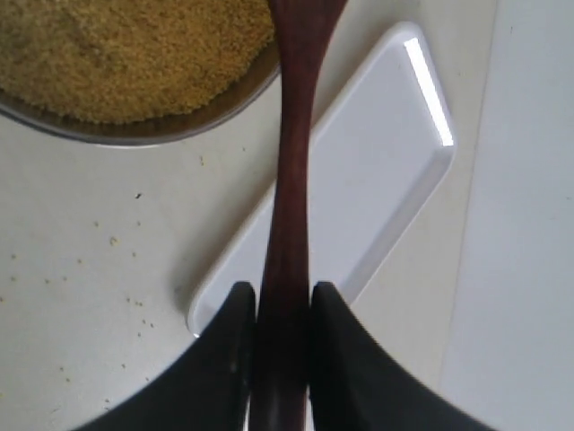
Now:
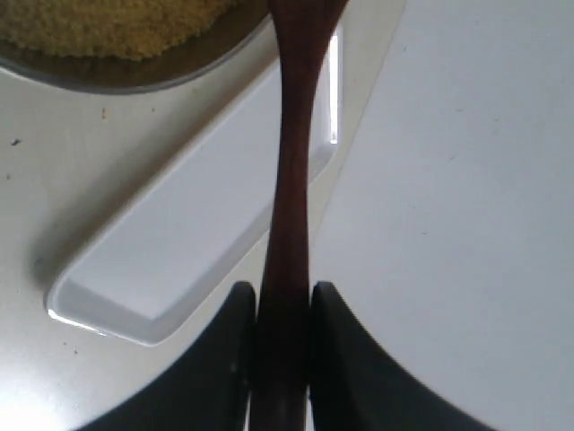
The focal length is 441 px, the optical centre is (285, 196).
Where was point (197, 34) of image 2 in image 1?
[237, 79]
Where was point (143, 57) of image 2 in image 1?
[193, 109]
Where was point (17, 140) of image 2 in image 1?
[139, 194]
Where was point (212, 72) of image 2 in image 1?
hidden
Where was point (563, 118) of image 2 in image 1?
out of view
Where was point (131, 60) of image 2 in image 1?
[185, 114]
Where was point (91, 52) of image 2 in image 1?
[152, 115]
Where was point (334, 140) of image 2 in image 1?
[447, 142]
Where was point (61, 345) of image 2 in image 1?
hidden
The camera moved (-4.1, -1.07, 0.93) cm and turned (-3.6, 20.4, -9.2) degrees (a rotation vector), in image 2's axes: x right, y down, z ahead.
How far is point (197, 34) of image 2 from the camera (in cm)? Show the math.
Same point in image 1: (237, 79)
Lens distortion: small
Corrected for the turn = (237, 79) rotated by (3.6, -20.4, 9.2) degrees = (87, 14)
Shift in x = 87 - 197 = -110 px
Pixels from centre = 87 - 285 = -198 px
Depth = (focal length * move right - pixels from centre * move ahead) / shift = (441 * (-4.1) - (-198) * 0.93) / (-110) = (-1808.1 - (-184.14)) / (-110) = -1623.96 / (-110) = 14.8 cm
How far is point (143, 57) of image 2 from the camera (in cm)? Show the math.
Same point in image 1: (193, 109)
Lens distortion: small
Corrected for the turn = (193, 109) rotated by (3.6, -20.4, 9.2) degrees = (26, 34)
Shift in x = 26 - 143 = -117 px
Pixels from centre = 26 - 285 = -259 px
Depth = (focal length * move right - pixels from centre * move ahead) / shift = (441 * (-4.1) - (-259) * 0.93) / (-117) = (-1808.1 - (-240.87)) / (-117) = -1567.23 / (-117) = 13.4 cm
